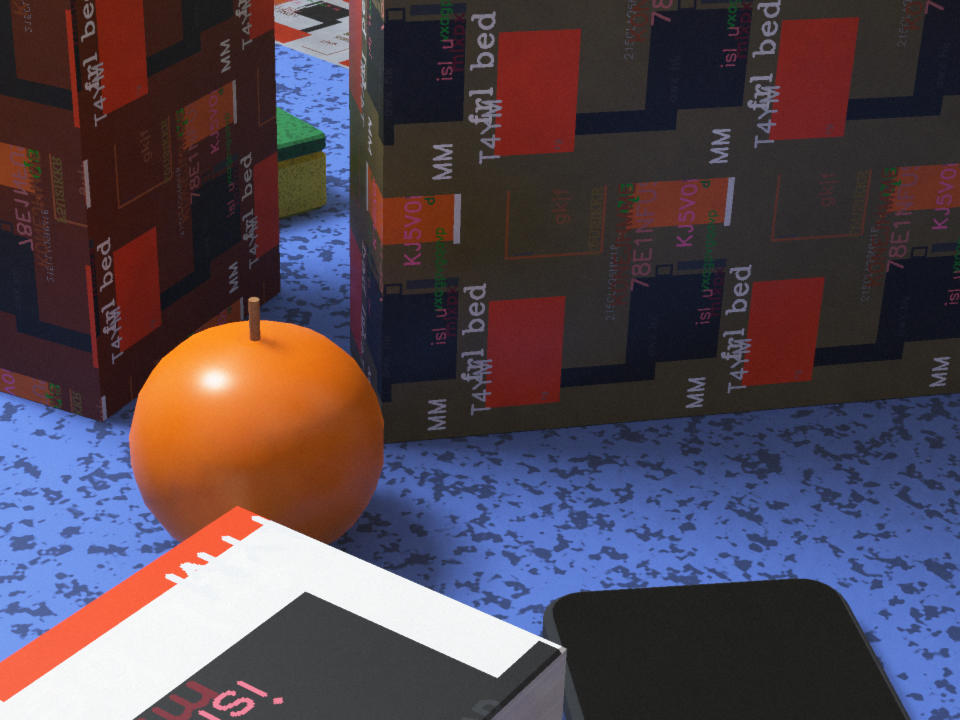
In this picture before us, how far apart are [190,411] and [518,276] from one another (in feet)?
0.342

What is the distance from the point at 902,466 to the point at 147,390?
0.202 m

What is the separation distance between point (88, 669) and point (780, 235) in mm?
229

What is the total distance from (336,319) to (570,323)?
9.6 centimetres

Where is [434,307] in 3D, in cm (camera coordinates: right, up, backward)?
(-1.2, 1.4, -47.8)

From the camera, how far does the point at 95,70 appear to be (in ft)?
1.508

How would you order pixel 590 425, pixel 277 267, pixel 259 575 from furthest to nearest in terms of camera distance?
pixel 277 267
pixel 590 425
pixel 259 575

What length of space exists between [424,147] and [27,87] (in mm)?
101

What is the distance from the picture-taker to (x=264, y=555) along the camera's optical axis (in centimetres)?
38.3

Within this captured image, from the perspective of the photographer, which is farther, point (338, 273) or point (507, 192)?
point (338, 273)

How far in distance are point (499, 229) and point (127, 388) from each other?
115 millimetres

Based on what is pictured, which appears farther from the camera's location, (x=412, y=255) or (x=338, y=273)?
(x=338, y=273)

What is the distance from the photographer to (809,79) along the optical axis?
1.545 feet

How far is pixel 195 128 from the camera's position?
507mm

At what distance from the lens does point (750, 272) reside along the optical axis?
1.622 ft

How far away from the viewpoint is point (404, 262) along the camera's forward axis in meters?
0.470

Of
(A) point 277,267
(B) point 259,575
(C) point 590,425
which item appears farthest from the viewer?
(A) point 277,267

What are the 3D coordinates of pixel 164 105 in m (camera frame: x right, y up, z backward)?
(-0.084, 0.067, -0.491)

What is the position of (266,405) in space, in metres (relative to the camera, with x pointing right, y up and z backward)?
(-0.048, -0.010, -0.414)

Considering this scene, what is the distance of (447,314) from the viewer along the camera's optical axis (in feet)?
1.575

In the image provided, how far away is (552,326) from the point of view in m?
0.489

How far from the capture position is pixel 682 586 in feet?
1.404
